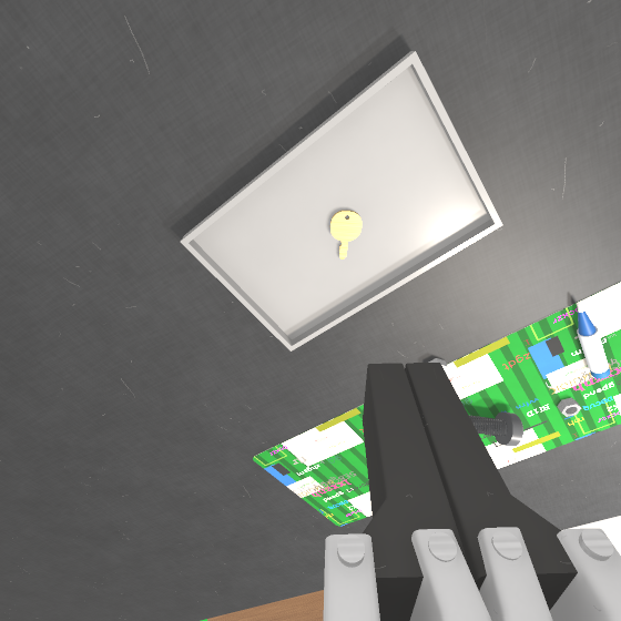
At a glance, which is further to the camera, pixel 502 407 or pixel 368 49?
pixel 502 407

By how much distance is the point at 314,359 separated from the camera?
16.94 inches

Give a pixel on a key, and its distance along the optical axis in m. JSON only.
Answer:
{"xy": [345, 228], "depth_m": 0.340}

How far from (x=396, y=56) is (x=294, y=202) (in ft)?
0.415

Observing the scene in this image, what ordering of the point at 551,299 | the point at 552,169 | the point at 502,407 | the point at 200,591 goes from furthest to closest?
the point at 200,591
the point at 502,407
the point at 551,299
the point at 552,169

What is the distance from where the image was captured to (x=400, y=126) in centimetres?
29.8

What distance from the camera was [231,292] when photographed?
1.202ft

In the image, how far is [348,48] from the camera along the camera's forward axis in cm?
27.3

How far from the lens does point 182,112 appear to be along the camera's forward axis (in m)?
0.295

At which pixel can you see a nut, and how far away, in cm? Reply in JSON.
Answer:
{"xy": [569, 407], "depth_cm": 45.8}

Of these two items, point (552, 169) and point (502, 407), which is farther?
point (502, 407)

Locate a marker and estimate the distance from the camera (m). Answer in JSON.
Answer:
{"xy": [591, 345], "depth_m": 0.398}

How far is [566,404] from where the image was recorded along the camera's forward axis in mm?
459

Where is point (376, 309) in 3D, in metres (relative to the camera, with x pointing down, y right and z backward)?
(-0.001, 0.066, -0.394)

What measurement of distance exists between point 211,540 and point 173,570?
5.22 inches

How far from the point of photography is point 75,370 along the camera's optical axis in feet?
1.438

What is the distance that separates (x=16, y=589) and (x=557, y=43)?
1118 mm

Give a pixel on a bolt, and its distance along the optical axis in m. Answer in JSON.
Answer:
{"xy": [500, 427], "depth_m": 0.456}

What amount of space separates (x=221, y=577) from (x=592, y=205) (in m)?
0.799

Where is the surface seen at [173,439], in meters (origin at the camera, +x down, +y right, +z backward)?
(0.165, -0.175, -0.504)

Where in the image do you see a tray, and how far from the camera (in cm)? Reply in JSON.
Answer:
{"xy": [366, 173], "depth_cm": 31.7}

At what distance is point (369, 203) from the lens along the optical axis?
0.331 metres
